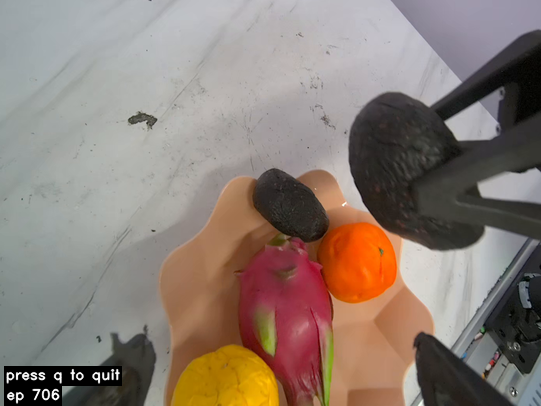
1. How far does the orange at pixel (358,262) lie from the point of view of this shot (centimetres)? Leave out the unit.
22.8
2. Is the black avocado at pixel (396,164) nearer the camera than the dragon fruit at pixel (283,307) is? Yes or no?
yes
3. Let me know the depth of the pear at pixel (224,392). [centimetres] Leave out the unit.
16.1
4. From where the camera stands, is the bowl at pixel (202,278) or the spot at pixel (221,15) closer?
bowl at pixel (202,278)
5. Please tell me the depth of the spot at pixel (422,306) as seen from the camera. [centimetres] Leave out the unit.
25.4
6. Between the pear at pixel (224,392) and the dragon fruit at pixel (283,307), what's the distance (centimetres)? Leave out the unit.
6.6
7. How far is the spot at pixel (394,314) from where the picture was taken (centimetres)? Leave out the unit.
26.7
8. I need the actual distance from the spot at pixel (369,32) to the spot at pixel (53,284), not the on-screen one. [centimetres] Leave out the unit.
60.5
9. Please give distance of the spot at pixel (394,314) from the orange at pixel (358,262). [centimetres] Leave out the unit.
8.8
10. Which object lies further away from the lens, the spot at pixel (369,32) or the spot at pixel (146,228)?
spot at pixel (369,32)
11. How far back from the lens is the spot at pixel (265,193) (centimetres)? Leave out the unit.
24.3
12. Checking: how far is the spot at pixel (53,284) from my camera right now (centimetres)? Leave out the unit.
25.9
